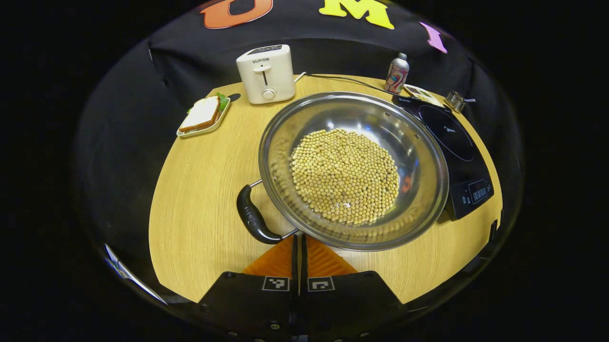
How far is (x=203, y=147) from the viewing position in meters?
0.281

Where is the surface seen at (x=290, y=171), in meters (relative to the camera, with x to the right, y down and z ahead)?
(-0.017, -0.004, 0.229)

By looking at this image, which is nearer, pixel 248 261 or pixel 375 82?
pixel 248 261

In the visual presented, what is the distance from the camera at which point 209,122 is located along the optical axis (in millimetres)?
281

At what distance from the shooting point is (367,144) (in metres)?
0.252

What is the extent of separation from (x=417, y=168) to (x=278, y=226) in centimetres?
24.4

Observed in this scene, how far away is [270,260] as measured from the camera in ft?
0.325

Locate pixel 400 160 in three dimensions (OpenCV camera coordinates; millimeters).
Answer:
(173, -26, 229)

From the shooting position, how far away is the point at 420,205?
161 millimetres

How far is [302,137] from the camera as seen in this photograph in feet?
0.842

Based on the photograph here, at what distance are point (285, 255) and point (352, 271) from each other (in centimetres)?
5.5

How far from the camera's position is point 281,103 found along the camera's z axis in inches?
13.64

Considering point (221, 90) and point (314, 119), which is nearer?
point (314, 119)

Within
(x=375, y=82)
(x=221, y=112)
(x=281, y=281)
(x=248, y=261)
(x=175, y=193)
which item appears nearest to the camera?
(x=281, y=281)

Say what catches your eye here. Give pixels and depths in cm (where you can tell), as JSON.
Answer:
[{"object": "small bottle", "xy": [397, 73], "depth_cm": 30.2}, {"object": "white toaster", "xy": [266, 73], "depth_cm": 25.6}, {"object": "pot", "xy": [354, 171], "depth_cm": 23.0}, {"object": "sandwich", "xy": [202, 114], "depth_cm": 29.0}, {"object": "round wooden counter", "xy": [200, 190], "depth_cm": 22.8}, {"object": "black cooktop", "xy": [459, 156]}]

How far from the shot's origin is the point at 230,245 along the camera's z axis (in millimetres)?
181

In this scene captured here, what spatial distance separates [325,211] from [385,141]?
18.2cm

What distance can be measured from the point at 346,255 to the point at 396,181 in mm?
153
